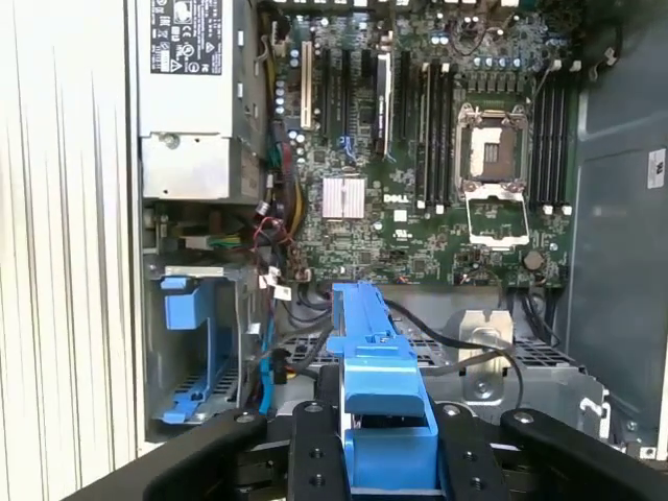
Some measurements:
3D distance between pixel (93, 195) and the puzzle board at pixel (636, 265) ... Not in this picture.
motherboard (x, y) ... (438, 157)
